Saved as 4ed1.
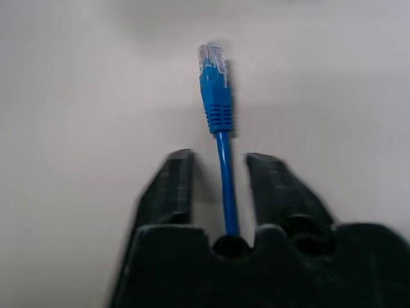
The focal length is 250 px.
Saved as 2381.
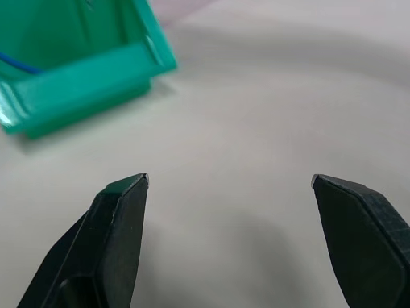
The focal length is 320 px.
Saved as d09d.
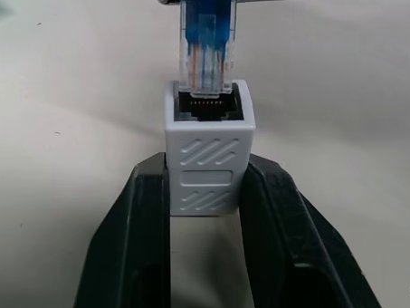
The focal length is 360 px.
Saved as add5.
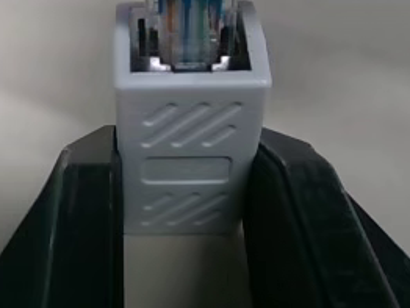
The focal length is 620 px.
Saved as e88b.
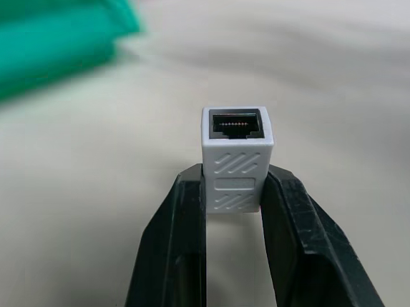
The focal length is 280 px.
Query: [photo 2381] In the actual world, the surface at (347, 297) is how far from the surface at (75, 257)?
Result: About 6.7 centimeters.
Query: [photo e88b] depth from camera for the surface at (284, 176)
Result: Looks like 8.6 centimeters.
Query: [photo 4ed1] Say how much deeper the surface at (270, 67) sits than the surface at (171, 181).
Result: by 3.4 centimeters
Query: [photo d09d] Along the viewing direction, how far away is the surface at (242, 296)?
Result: About 8.8 centimeters from the camera.
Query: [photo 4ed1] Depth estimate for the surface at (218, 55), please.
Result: 12.1 centimeters or so.
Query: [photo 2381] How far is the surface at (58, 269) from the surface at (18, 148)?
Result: ~17.3 centimeters
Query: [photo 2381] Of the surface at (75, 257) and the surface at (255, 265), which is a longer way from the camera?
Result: The surface at (255, 265) is more distant.
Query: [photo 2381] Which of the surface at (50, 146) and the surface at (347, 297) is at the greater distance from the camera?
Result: Probably the surface at (50, 146).
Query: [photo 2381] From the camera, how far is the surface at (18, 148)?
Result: The camera is 20.4 centimeters from the surface at (18, 148).
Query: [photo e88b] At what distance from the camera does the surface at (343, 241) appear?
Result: It's 6.2 centimeters away.
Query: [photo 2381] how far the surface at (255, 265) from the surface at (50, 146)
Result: My estimate is 15.4 centimeters.
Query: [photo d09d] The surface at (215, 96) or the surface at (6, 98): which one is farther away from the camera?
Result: It's the surface at (6, 98).
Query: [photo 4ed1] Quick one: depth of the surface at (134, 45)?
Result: Close to 12.4 centimeters.
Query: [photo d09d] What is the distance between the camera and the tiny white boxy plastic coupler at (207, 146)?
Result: Around 8.3 centimeters.
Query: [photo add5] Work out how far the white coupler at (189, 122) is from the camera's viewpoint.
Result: 8.3 centimeters.
